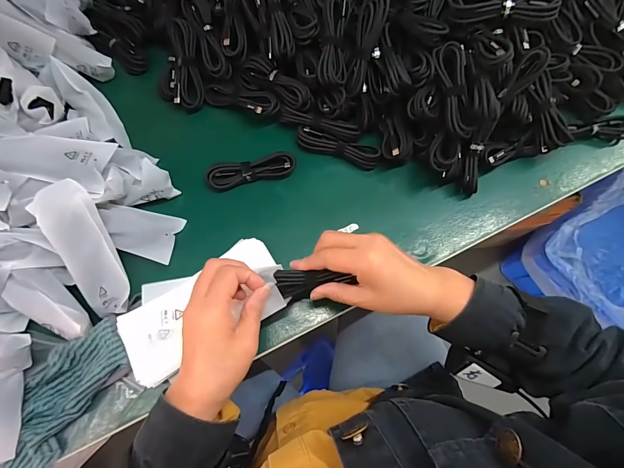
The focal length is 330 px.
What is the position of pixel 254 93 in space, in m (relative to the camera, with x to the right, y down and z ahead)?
(-0.075, -0.185, 0.439)

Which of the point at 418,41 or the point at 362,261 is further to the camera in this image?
the point at 418,41

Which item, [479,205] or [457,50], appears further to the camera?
[479,205]

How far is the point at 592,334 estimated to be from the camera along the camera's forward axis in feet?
0.956

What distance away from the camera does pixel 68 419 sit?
13.03 inches

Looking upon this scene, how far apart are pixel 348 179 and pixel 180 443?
331 mm

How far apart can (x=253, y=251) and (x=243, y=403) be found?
0.767ft

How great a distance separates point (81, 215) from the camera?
1.150 feet

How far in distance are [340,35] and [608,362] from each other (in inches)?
16.79

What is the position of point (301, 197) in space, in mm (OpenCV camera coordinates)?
(-14, -48, 441)

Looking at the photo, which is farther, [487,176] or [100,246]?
[487,176]

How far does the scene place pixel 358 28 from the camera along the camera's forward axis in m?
0.396

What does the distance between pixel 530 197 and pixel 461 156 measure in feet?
0.364

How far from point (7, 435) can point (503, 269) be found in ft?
4.152

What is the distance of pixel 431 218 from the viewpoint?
0.422 meters

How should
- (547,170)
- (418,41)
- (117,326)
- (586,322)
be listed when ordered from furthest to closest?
(547,170) → (418,41) → (117,326) → (586,322)

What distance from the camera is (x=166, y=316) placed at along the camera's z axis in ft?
1.173

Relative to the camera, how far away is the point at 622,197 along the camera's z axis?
3.497 feet

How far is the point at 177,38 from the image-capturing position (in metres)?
0.441

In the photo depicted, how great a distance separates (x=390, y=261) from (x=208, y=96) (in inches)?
13.49

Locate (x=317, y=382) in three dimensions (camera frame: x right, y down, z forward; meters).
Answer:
(0.011, 0.280, 0.632)

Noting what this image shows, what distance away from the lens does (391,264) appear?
299 millimetres

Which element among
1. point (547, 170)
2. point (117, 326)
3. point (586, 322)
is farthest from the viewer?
point (547, 170)
